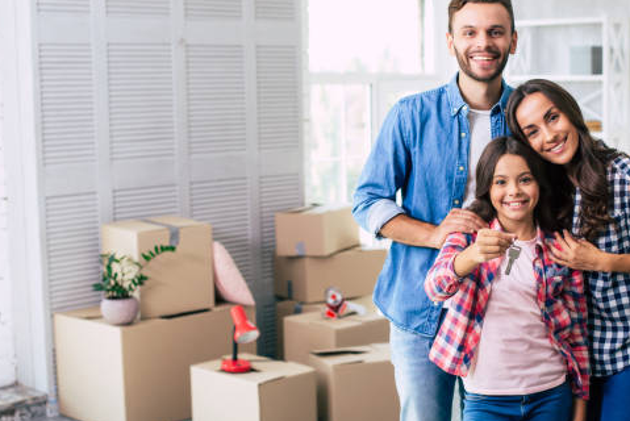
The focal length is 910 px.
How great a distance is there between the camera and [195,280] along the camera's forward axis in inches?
157

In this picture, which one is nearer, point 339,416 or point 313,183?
point 339,416

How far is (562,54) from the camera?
5672mm

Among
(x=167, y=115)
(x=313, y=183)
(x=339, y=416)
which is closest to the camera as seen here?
(x=339, y=416)

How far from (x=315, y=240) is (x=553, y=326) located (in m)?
2.54

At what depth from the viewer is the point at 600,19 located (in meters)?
5.30

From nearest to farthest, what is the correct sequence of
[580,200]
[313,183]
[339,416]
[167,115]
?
1. [580,200]
2. [339,416]
3. [167,115]
4. [313,183]

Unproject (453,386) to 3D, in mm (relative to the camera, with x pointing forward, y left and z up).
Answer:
(2057, -314, -399)

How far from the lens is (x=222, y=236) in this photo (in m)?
4.55

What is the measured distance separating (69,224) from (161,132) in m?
0.62

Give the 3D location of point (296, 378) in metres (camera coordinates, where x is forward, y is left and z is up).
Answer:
(3.48, 0.07, -0.64)

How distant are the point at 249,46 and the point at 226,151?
0.54 m

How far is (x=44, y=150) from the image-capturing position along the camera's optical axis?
3906mm

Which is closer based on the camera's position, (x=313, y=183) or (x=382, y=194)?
(x=382, y=194)

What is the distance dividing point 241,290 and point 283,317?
0.38 metres

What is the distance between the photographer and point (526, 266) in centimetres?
192

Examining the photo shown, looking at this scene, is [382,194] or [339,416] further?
[339,416]

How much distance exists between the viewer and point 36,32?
3849mm

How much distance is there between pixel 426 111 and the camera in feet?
6.82

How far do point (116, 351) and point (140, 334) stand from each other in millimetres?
118

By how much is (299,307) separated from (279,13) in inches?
59.0

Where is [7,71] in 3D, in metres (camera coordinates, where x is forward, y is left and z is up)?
(3.97, 1.33, 0.60)

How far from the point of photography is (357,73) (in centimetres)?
531
